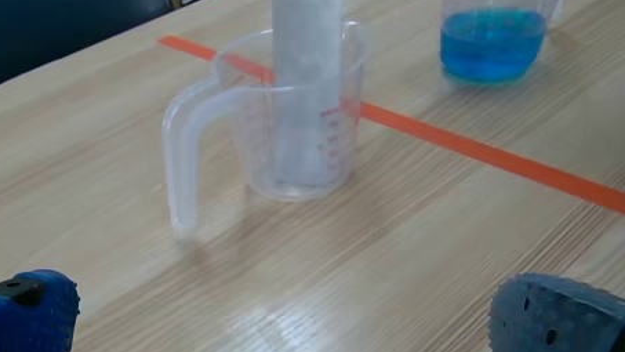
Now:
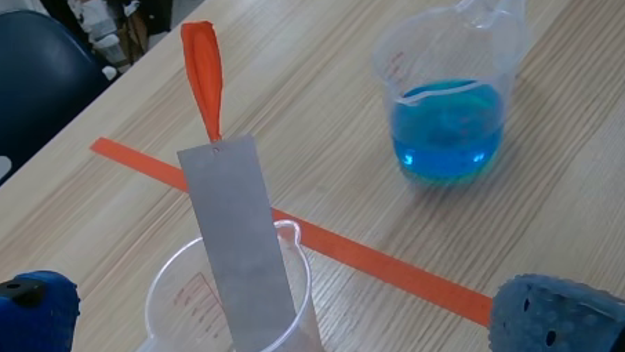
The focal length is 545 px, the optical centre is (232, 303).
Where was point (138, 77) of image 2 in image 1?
[212, 4]
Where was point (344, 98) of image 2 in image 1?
[398, 30]
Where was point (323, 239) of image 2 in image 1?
[364, 108]
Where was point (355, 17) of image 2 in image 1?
out of view
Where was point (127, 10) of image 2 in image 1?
hidden
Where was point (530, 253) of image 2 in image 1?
[551, 130]
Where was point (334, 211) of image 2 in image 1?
[377, 93]
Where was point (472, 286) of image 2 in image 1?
[496, 145]
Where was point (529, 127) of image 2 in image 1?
[561, 59]
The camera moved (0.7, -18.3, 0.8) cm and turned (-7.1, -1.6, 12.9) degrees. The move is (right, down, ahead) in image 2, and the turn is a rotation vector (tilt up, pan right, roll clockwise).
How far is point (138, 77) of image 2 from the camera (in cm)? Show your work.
In image 1: (212, 4)
Lens distortion: small
With the camera's turn undone = (212, 4) rotated by (7.1, 1.6, -12.9) degrees = (147, -78)
Parallax in y = -78 - 77 = -155 px
Pixels from centre = -78 - 303 = -381 px
Depth = (focal length * move down - pixels from centre * move ahead) / parallax = (545 * (-18.3) - (-381) * 0.8) / (-155) = (-9973.5 - (-304.8)) / (-155) = -9668.7 / (-155) = 62.4 cm
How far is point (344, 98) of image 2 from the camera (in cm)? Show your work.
In image 1: (398, 30)
Lens distortion: small
With the camera's turn undone = (398, 30) rotated by (7.1, 1.6, -12.9) degrees = (349, -99)
Parallax in y = -99 - 98 = -197 px
Pixels from centre = -99 - 303 = -402 px
Depth = (focal length * move down - pixels from centre * move ahead) / parallax = (545 * (-18.3) - (-402) * 0.8) / (-197) = (-9973.5 - (-321.6)) / (-197) = -9651.9 / (-197) = 49.0 cm
